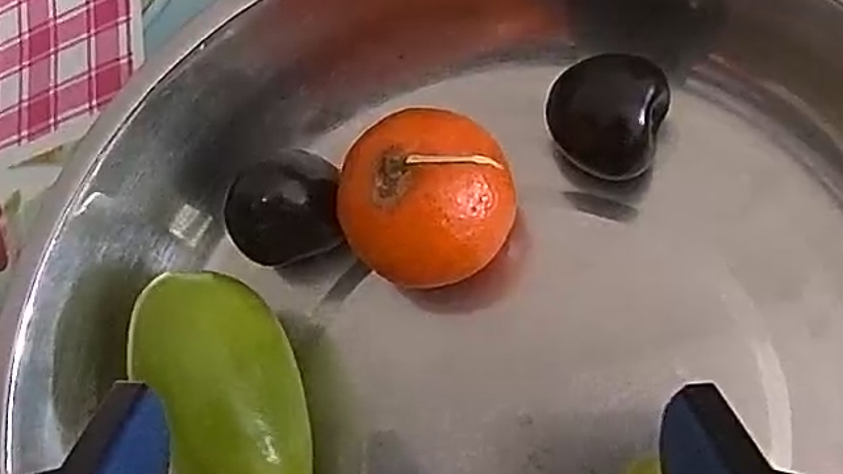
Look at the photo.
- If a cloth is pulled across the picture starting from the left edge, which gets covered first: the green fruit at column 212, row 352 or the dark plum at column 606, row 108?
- the green fruit
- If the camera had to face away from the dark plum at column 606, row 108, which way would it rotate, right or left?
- left
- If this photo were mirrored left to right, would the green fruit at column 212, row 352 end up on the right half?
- yes
